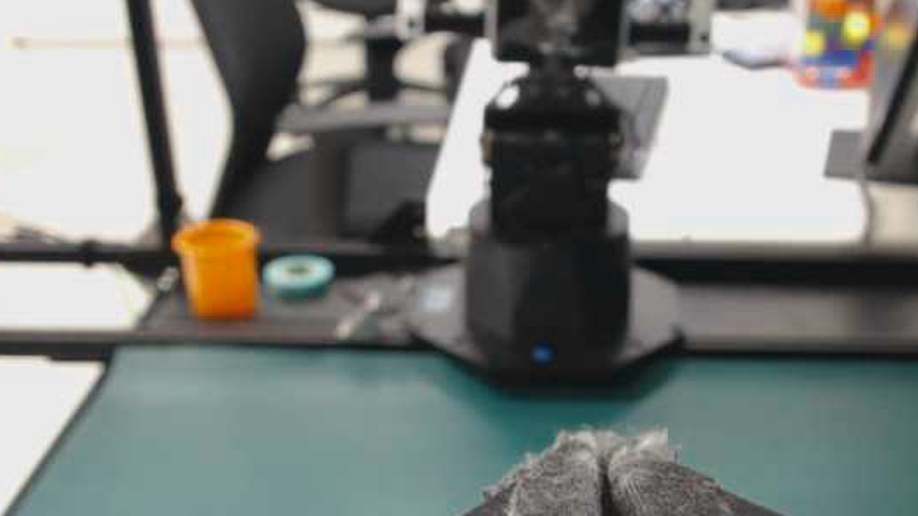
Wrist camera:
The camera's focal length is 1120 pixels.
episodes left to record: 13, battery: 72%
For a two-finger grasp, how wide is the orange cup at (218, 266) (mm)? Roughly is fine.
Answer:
60 millimeters
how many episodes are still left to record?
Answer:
There are 13 episodes left to record.
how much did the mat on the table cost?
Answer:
Can't tell the mat's price from a photo.
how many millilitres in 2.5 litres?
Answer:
2500 ml
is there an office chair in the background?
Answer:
Yes, there's a dark office chair behind the table.
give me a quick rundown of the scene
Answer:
A black robot arm base stands at the far edge of a table with a green surface, with a few small items on the ledge beside it. Behind it are office furniture and a bright white desk, all blurry. The tips of a grey gripper show at the bottom.
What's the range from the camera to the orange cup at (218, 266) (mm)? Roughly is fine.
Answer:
856 millimeters
